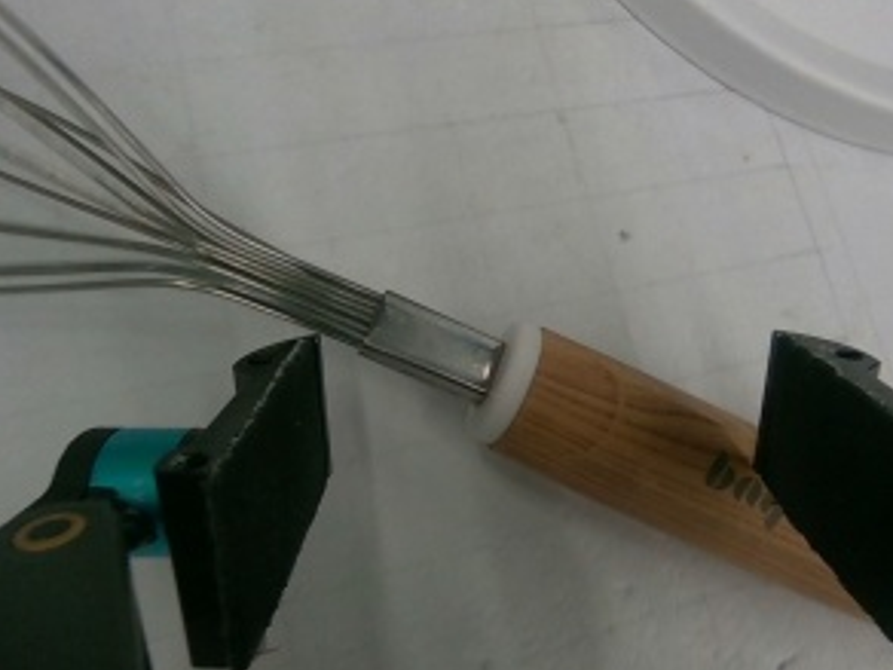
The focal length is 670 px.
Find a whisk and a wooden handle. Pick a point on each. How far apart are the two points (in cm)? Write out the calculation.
Whisk: pixel (570, 411), depth: about 10.1 cm
Wooden handle: pixel (607, 429), depth: about 10.2 cm
Offset across the image: about 0.6 cm
Depth offset = 10.2 - 10.1 = 0.1 cm
Distance = sqrt(offset across the image^2 + depth offset^2) = sqrt(0.6^2 + 0.1^2) = 0.6 cm
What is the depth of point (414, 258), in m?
0.12
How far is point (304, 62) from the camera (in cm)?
12.6
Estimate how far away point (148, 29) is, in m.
0.12
